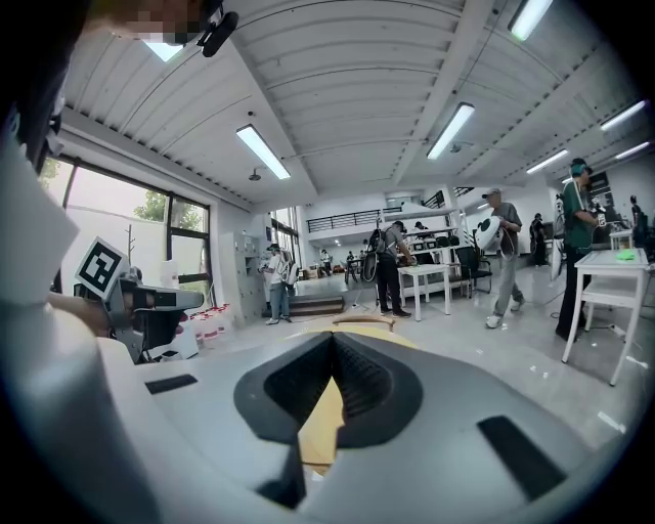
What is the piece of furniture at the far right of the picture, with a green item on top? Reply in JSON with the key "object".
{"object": "white table"}
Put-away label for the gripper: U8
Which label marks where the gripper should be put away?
The gripper should be put away at U8.
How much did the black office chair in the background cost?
Can't tell from the photo.
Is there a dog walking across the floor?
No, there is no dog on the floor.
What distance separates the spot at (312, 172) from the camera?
Around 2.98 metres
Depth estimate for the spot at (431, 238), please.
Around 3.03 metres
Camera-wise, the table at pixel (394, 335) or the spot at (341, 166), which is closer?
The table at pixel (394, 335)
